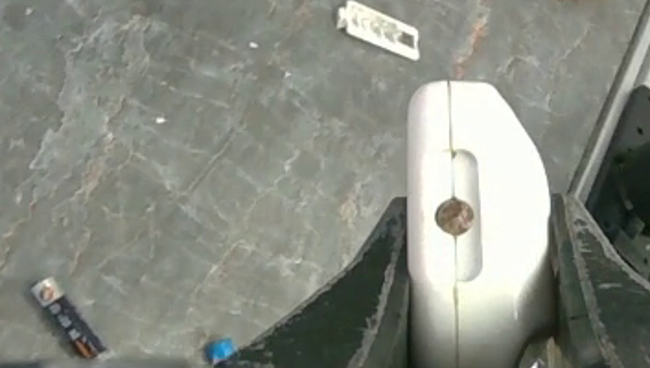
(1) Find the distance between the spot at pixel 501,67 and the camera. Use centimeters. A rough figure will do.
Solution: 54
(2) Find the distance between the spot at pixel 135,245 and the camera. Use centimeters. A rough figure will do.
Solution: 38
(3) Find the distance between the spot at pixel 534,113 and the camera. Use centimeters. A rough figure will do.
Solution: 54
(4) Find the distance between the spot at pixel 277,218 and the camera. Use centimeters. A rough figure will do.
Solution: 42
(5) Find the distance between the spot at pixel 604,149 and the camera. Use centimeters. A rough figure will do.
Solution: 56
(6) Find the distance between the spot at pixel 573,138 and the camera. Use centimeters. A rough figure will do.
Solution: 55
